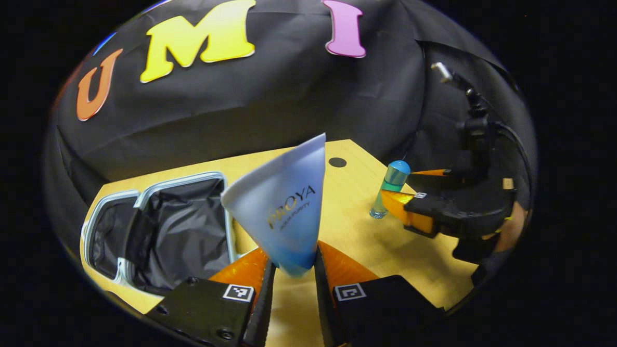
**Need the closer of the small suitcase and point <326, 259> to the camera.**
point <326, 259>

